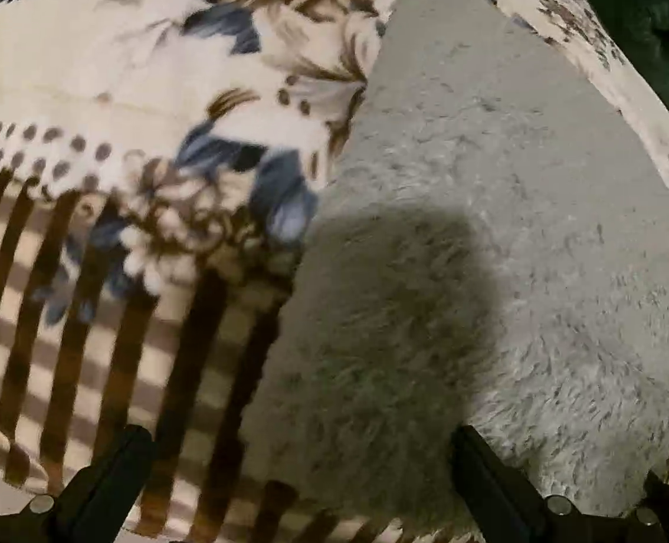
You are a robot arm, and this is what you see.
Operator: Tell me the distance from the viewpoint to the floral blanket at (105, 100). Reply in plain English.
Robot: The depth at the floral blanket at (105, 100) is 156 mm.
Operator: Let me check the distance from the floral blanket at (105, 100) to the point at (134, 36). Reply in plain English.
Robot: In the real scene, the floral blanket at (105, 100) and the point at (134, 36) are separated by 57 mm, point to point.
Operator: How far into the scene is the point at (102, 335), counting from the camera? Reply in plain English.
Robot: The point at (102, 335) lies at roughly 136 mm from the camera.
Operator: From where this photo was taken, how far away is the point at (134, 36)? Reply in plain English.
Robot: The range from the camera to the point at (134, 36) is 168 mm.
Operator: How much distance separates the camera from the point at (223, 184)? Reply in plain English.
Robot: From the viewpoint of this photo, the point at (223, 184) is 166 mm away.
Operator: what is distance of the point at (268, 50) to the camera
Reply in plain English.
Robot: The distance between the lens and the point at (268, 50) is 189 mm.
